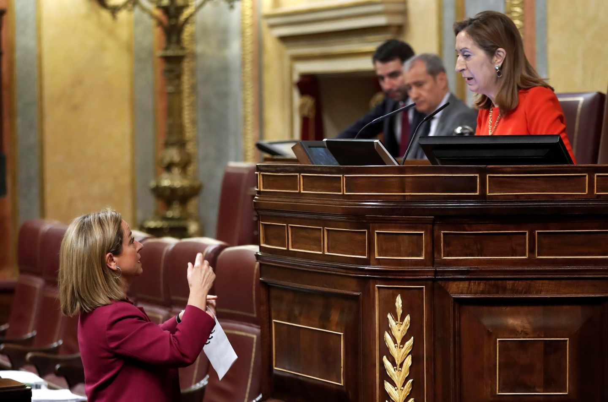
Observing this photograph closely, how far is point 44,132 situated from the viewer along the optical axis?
584 inches

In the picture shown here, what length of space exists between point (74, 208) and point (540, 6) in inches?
247

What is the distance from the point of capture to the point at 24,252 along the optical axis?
11125 millimetres

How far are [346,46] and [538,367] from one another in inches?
324

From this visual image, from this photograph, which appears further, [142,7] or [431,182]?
[142,7]

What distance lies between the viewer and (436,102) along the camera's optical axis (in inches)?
332

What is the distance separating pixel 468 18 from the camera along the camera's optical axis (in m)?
5.71

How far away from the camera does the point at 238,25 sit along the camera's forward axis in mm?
14953

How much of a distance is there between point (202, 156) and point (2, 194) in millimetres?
2805

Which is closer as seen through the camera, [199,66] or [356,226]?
[356,226]

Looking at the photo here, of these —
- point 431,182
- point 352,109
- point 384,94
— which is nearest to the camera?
point 431,182

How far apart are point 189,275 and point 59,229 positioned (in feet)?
18.6

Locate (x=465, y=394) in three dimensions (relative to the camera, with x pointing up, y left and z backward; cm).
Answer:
(-49, -41, -487)

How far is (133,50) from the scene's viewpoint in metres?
15.6

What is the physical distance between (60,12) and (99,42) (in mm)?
506

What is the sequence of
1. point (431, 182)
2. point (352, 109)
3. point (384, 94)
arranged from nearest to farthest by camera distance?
point (431, 182), point (384, 94), point (352, 109)

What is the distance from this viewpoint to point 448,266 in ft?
15.7

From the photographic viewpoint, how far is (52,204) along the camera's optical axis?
15.0 meters

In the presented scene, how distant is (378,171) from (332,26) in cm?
813

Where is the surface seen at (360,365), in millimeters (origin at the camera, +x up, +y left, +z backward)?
(-433, -149, -5035)

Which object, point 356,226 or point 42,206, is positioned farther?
point 42,206

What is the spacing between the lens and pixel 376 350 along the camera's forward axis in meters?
4.92

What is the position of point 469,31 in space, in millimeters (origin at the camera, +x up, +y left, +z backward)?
(494, -482, -5547)
